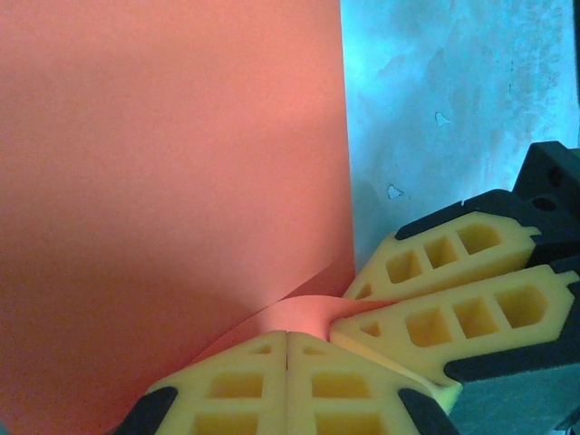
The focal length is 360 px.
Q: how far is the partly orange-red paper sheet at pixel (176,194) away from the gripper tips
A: 50 millimetres.
